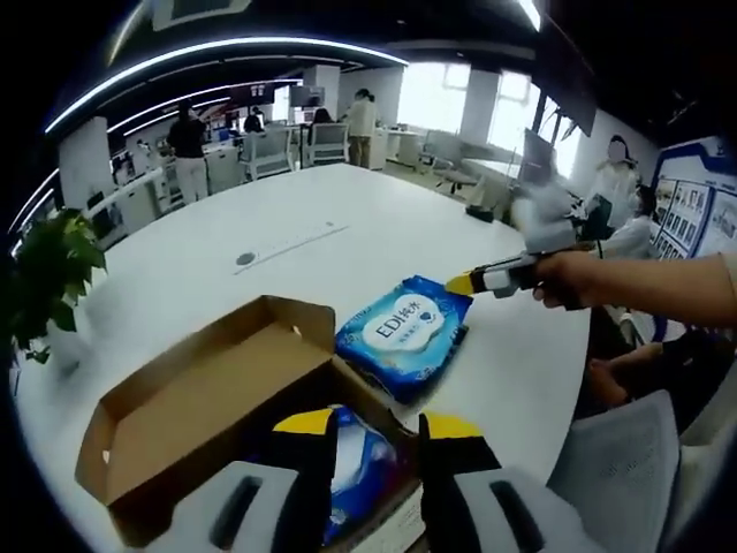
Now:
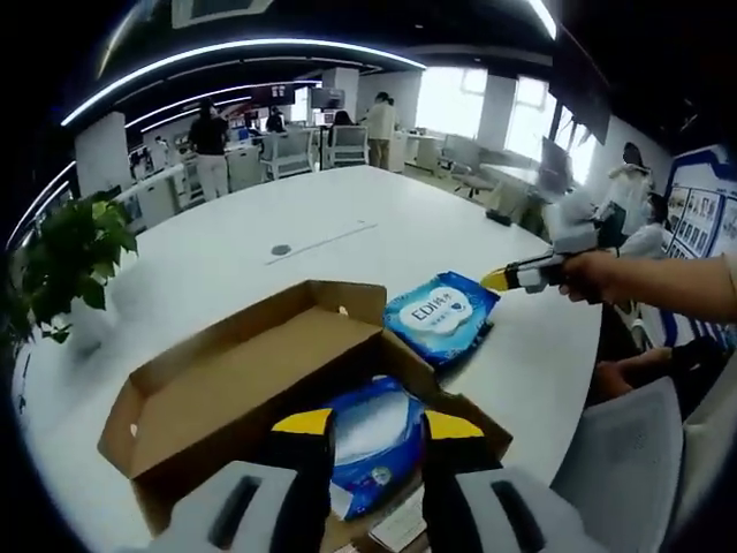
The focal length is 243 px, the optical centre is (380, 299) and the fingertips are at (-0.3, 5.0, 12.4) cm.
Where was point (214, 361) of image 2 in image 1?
[177, 384]
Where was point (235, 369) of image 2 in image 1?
[197, 393]
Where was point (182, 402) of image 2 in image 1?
[150, 428]
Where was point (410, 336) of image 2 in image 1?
[374, 359]
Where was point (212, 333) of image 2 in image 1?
[174, 354]
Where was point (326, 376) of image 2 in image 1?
[281, 403]
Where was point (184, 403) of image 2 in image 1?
[151, 429]
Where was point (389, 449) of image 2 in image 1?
[340, 492]
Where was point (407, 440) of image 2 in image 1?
[360, 481]
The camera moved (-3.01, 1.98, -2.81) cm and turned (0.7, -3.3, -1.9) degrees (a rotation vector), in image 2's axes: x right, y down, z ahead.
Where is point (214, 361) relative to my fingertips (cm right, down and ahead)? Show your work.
Match in image 1: (177, 384)
Lens distortion: too large to triangulate
Depth ≈ 24.4 cm
Right of the camera ≈ -20.5 cm
Down from the camera ≈ 7.6 cm
Offset = (right, down, depth) - fingertips = (-20.5, 7.6, 24.4) - (-0.3, 5.0, 12.4) = (-20.2, 2.6, 12.0) cm
Between the fingers? no
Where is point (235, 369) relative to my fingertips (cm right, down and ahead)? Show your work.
Match in image 1: (197, 393)
Lens distortion: too large to triangulate
Depth ≈ 21.4 cm
Right of the camera ≈ -15.1 cm
Down from the camera ≈ 7.2 cm
Offset = (right, down, depth) - fingertips = (-15.1, 7.2, 21.4) - (-0.3, 5.0, 12.4) = (-14.8, 2.2, 9.0) cm
Between the fingers? no
